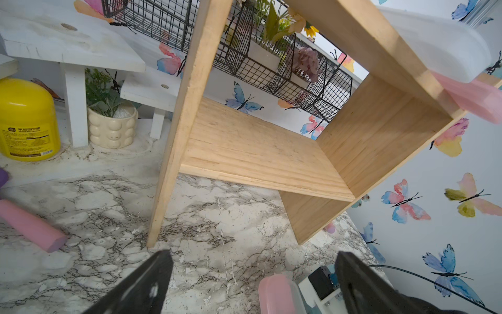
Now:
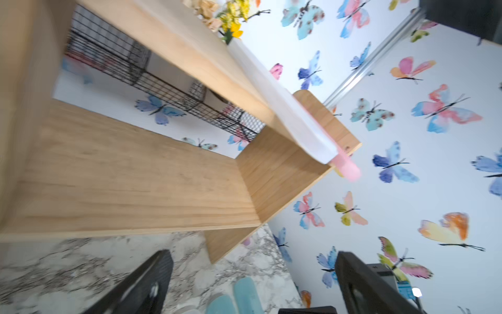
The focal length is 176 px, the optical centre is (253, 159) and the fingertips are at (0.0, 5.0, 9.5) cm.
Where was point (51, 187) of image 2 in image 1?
[199, 142]
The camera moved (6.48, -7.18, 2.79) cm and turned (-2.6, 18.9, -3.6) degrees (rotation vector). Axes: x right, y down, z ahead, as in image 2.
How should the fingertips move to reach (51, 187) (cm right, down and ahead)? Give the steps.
Match in image 1: (199, 142)
Lens distortion: small
With the camera's turn undone = (199, 142) rotated by (2.6, -18.9, 3.6) degrees = (127, 124)
Parallax in x = 127 - 51 = 76 px
Pixels from centre = 127 - 253 = -126 px
Depth = (focal length * move right - pixels from centre * move ahead) / parallax = (176 * 6.48 - (-126) * 2.79) / 76 = (1140.48 - (-351.54)) / 76 = 1492.02 / 76 = 19.6 cm
Right of the camera: about -22.6 cm
Down from the camera: about 2.9 cm
From the fingertips = (right, down, depth) - fingertips = (-22.6, 2.9, 19.6) - (0.0, 5.0, 9.5) = (-22.6, -2.1, 10.1) cm
Between the fingers? no
